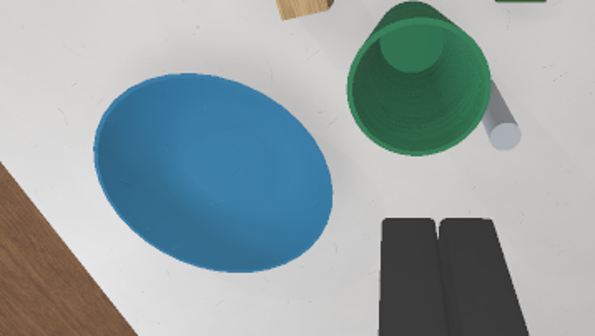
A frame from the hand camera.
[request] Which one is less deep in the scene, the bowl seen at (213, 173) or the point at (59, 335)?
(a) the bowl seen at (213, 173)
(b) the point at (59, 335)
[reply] (a) the bowl seen at (213, 173)
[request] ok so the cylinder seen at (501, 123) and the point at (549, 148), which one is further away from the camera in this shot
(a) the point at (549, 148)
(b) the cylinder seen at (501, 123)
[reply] (a) the point at (549, 148)
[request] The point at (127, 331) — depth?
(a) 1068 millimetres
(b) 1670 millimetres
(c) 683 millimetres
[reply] (b) 1670 millimetres
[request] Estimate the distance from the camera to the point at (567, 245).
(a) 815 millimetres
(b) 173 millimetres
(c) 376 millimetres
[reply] (c) 376 millimetres
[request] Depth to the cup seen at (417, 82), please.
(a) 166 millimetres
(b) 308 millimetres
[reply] (b) 308 millimetres
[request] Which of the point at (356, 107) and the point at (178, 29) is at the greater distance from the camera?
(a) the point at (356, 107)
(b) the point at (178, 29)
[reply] (b) the point at (178, 29)
